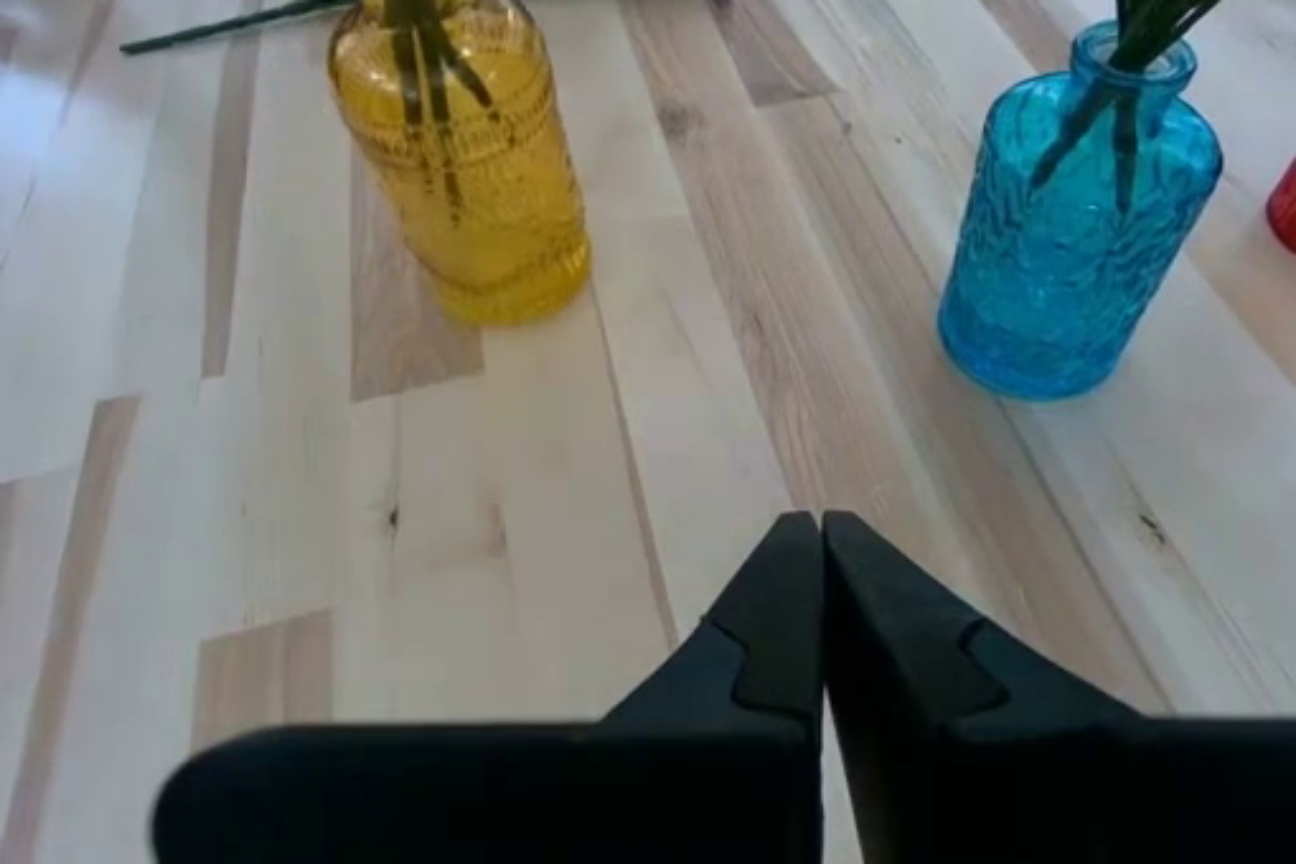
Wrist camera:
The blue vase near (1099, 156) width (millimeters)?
58
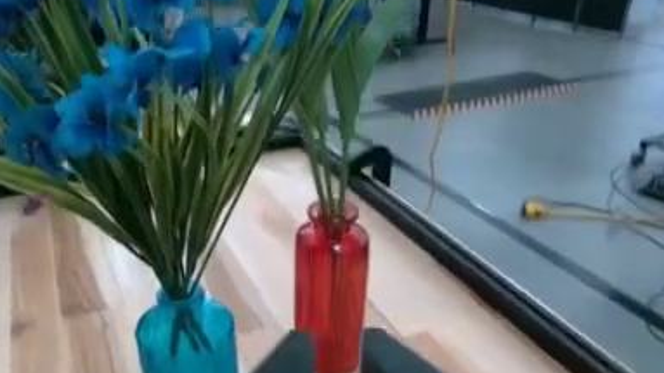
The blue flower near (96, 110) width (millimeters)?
31
